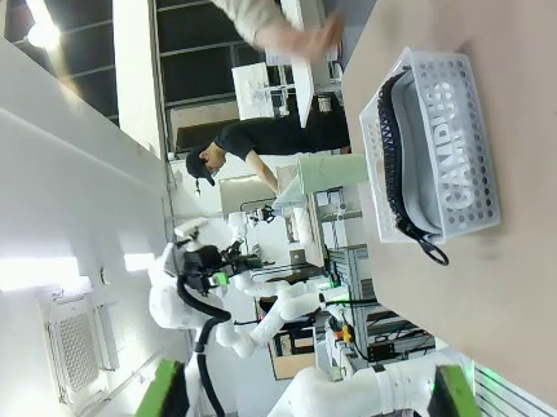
The pouch near 455,155 appears at a camera distance of 19 in.
In the comparison between the basket near 486,155 and pixel 332,169, the closer to the camera is the basket near 486,155.
Along the camera's viewing axis, pixel 483,16 is 19 in out.
The camera depth at pixel 535,106 is 16 in.
